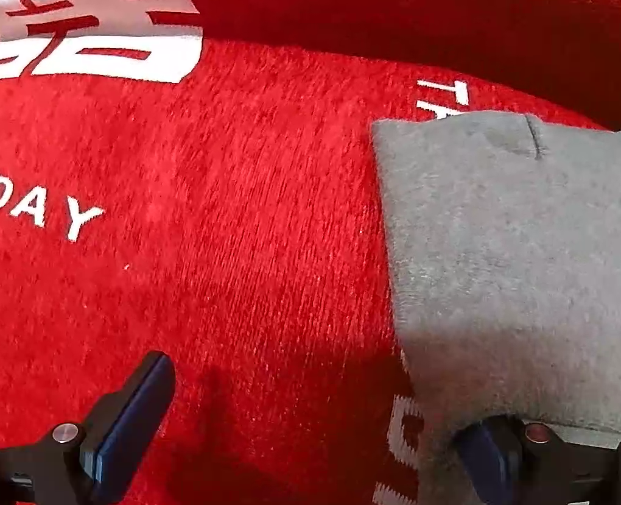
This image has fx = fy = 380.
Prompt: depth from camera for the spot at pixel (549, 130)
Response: Measured from the camera, the spot at pixel (549, 130) is 0.181 m away.

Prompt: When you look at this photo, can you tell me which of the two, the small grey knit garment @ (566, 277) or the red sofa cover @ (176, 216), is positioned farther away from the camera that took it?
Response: Comparing the small grey knit garment @ (566, 277) with the red sofa cover @ (176, 216), the object at greater depth is the red sofa cover.

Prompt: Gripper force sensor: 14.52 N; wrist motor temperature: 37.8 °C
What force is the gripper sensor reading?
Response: 14.52 N

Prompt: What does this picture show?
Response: A two-fingered gripper is over a red plush surface with white lettering, with one finger at the edge of a piece of grey fabric.

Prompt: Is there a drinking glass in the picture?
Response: No, there isn't

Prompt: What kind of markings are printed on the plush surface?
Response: White lettering

